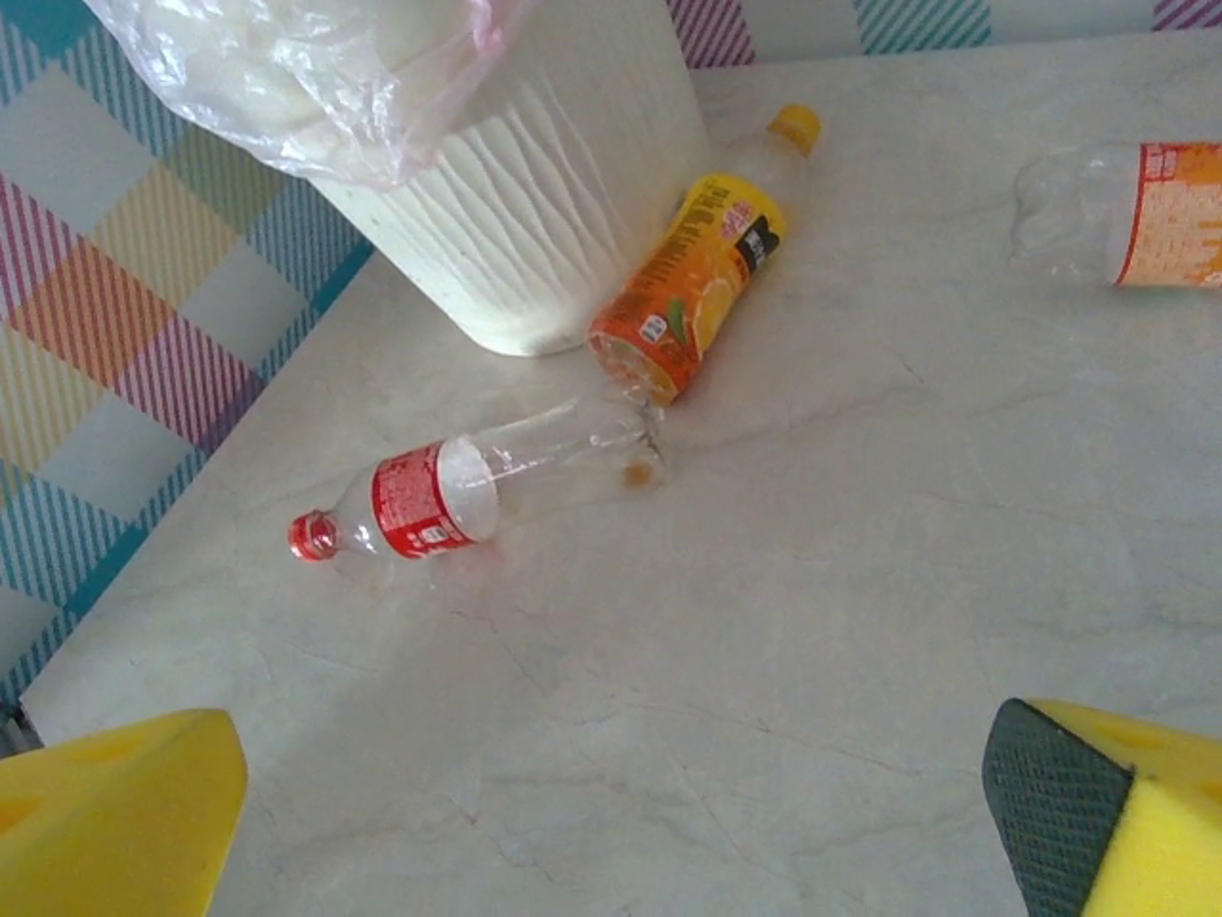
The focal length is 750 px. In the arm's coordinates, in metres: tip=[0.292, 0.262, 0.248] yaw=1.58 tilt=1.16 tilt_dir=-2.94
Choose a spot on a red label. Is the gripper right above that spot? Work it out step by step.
Red label: pixel (413, 516)
Spot straight below the gripper: below the image
Offset right in the image: about -0.196 m
Offset up in the image: about 0.196 m
Image right, in the arm's axes = (cos(yaw), sin(yaw)) = (cos(1.58), sin(1.58)) = (-0.009, 1.000)
Image up, in the arm's axes = (-sin(yaw), cos(yaw)) = (-1.000, -0.009)
Move = offset right * image right + offset up * image up = -0.196 * (-0.009, 1.000) + 0.196 * (-1.000, -0.009) = (-0.194, -0.198) m
Goal = tip + move = (0.292, 0.262) + (-0.194, -0.198) = (0.098, 0.064) m
Length of the move = sqrt((-0.194)^2 + (-0.198)^2) = 0.277 m
Lined up (within 0.02 m)? 0.277 >= 0.02, so no
